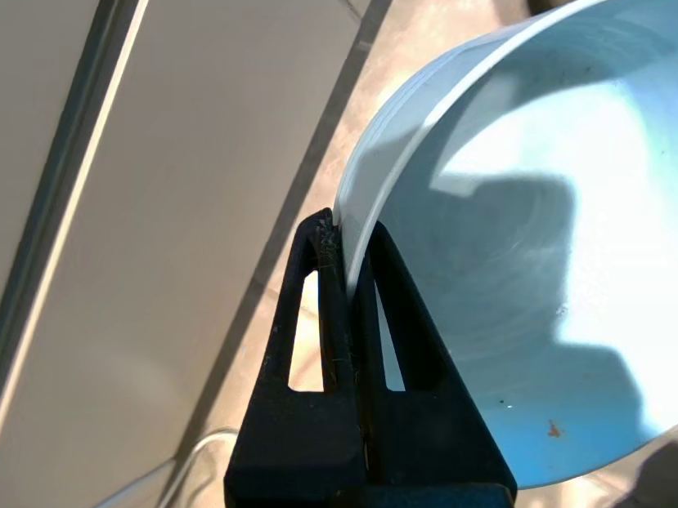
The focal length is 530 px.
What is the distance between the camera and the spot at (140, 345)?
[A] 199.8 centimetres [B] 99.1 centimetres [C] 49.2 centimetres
C
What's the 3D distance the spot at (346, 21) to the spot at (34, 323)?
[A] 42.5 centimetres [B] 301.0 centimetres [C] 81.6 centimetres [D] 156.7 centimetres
A
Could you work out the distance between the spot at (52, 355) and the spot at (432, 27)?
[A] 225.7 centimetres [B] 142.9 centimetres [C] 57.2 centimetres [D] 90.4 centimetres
C
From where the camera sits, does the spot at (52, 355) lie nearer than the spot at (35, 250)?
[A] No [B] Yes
A
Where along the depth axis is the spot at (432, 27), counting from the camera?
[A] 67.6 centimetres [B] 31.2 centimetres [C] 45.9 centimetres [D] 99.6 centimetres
A
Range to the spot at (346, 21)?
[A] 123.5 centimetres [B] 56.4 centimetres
B
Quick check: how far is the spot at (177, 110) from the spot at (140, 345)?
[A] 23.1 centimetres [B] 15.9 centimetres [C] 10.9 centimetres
A
